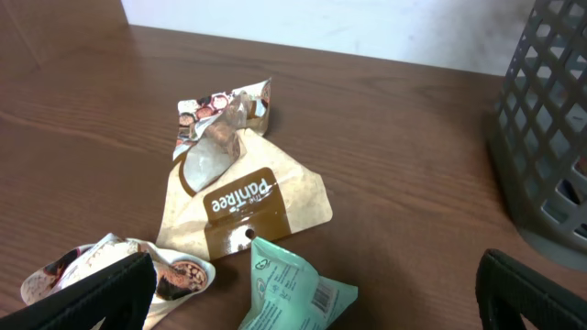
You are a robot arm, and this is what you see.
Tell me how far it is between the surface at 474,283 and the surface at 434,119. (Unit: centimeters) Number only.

24

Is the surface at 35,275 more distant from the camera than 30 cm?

no

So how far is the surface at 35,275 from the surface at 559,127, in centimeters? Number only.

37

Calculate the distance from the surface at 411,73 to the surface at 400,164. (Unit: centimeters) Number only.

24

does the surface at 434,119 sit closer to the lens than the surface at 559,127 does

no

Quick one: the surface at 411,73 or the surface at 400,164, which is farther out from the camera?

surface at 411,73

